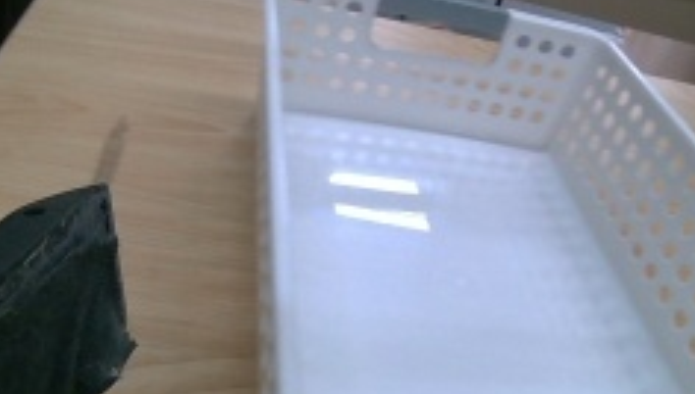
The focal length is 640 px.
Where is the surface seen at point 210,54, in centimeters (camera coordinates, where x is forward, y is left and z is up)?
(41.3, 8.8, 9.2)

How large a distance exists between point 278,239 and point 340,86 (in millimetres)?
210

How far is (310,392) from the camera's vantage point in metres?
0.241

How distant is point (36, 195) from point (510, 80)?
0.270 meters

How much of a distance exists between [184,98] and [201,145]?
44 mm

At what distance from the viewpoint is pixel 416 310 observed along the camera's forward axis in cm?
28.6

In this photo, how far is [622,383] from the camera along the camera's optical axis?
11.10 inches

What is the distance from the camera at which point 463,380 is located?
0.859 ft

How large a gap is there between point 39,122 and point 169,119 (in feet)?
0.209

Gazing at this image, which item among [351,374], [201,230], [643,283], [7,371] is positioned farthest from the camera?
[643,283]

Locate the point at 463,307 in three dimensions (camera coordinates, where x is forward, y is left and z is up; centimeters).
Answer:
(29.4, -5.4, -5.1)

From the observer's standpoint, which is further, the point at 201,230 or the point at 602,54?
the point at 602,54

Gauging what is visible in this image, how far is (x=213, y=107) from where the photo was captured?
36.7 cm

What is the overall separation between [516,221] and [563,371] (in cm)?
9.9

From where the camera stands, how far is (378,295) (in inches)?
11.27

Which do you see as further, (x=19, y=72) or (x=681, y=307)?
(x=19, y=72)

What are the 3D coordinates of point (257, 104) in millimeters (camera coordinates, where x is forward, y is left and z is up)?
(385, 53, 56)

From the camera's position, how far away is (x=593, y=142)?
1.226ft

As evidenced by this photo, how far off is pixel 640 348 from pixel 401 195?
0.462ft

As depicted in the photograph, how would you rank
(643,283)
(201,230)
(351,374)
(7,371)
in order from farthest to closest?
(643,283), (201,230), (351,374), (7,371)

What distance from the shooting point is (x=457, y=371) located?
264mm

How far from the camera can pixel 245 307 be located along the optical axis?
0.264 m
